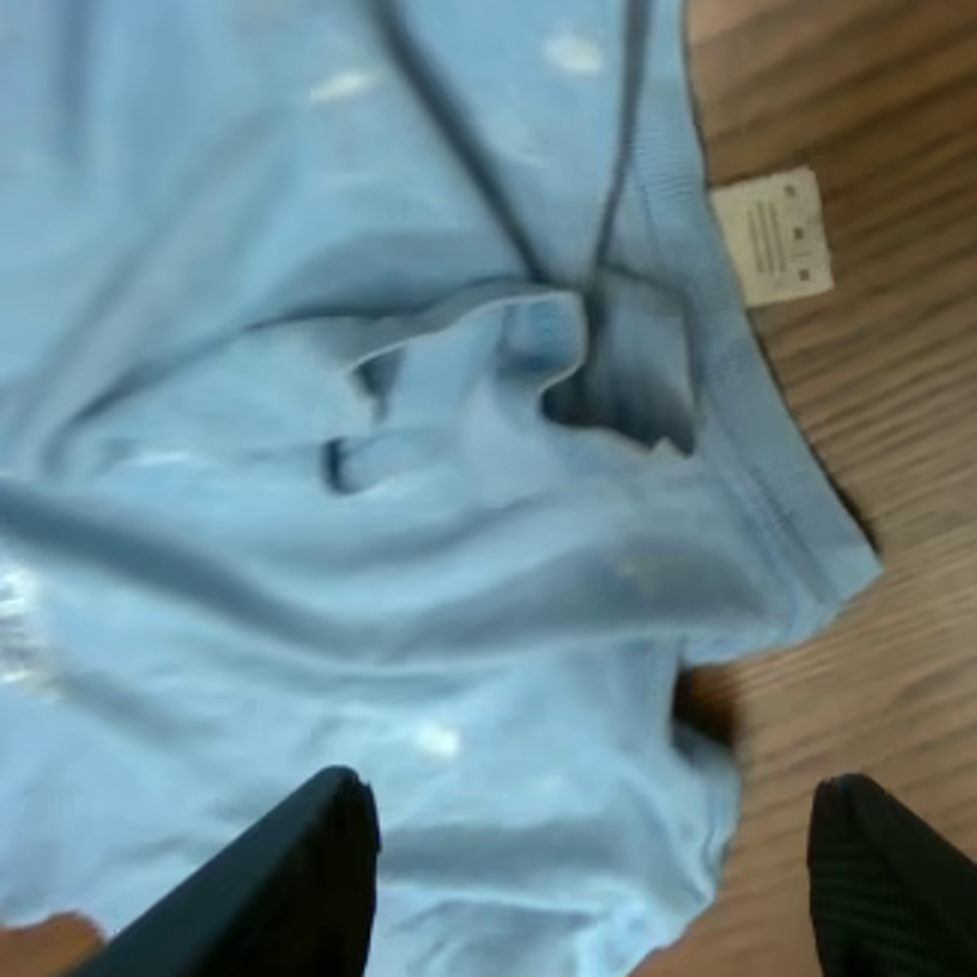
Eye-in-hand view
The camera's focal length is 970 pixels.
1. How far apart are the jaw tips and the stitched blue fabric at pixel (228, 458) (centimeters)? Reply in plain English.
Measured from the fingertips, the stitched blue fabric at pixel (228, 458) is 18.2 centimeters away.
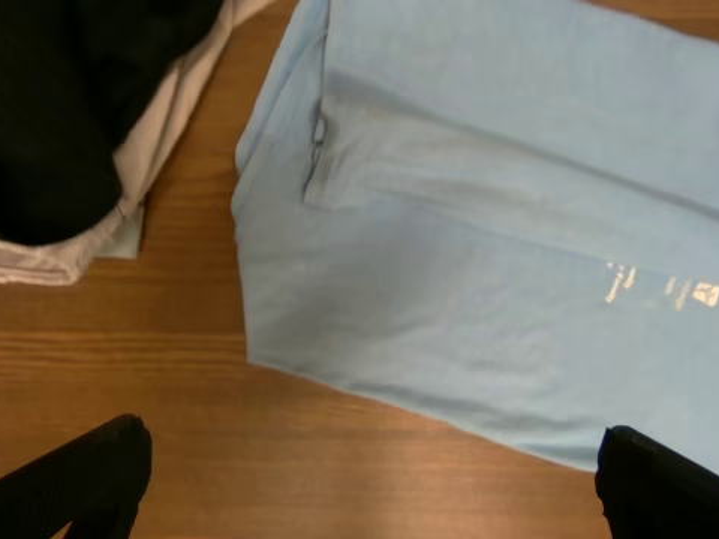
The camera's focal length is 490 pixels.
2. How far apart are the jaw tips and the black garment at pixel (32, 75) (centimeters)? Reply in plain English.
Measured from the fingertips, the black garment at pixel (32, 75) is 19.5 centimeters away.
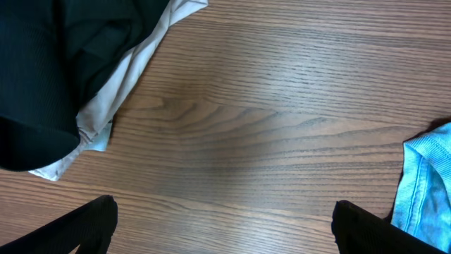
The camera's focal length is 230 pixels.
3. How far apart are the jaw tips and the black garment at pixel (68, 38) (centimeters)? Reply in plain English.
Measured from the fingertips, the black garment at pixel (68, 38) is 15.3 centimeters away.
